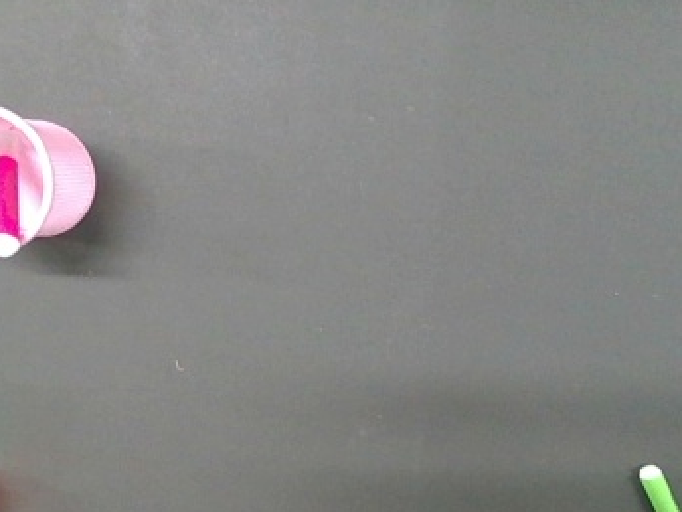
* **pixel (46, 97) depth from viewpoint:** 538 millimeters
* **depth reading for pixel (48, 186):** 450 millimeters
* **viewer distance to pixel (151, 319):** 556 millimeters
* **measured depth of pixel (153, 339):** 557 millimeters
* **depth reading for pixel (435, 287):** 554 millimeters
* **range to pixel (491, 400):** 563 millimeters
